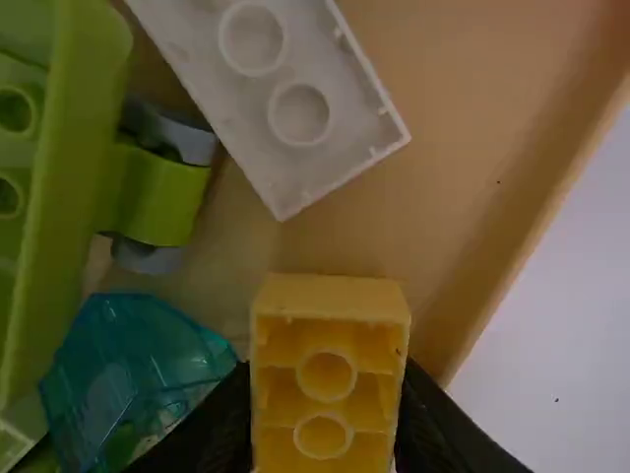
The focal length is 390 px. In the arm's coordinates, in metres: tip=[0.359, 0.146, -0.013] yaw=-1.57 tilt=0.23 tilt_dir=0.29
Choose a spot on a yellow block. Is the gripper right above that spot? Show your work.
Yellow block: at (331, 345)
Where the gripper would land: (325, 379)
Gap right in the image ≈ 0.002 m
Gap up in the image ≈ 0.018 m
Image right, in the arm's axes = (cos(yaw), sin(yaw)) = (cos(-1.57), sin(-1.57)) = (0.001, -1.000)
Image up, in the arm's axes = (-sin(yaw), cos(yaw)) = (1.000, 0.001)
Move = gap right × image right + gap up × image up = 0.002 × (0.001, -1.000) + 0.018 × (1.000, 0.001) = (0.018, -0.002) m
Goal = tip + move = (0.359, 0.146) + (0.018, -0.002) = (0.377, 0.144) m
Length of the move = √(0.018² + (-0.002)²) = 0.018 m
Lined up (within 0.02 m)? 0.018 < 0.02, so yes
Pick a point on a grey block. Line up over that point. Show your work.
Grey block: at (266, 94)
Where the gripper would land: (325, 379)
Gap right in the image ≈ -0.011 m
Gap up in the image ≈ 0.066 m
Image right, in the arm's axes = (cos(yaw), sin(yaw)) = (cos(-1.57), sin(-1.57)) = (0.001, -1.000)
Image up, in the arm's axes = (-sin(yaw), cos(yaw)) = (1.000, 0.001)
Move = gap right × image right + gap up × image up = -0.011 × (0.001, -1.000) + 0.066 × (1.000, 0.001) = (0.066, 0.011) m
Goal = tip + move = (0.359, 0.146) + (0.066, 0.011) = (0.425, 0.157) m
Length of the move = √(0.066² + 0.011²) = 0.067 m
Lined up before the move (within 0.02 m)? 0.067 ≥ 0.02, so no
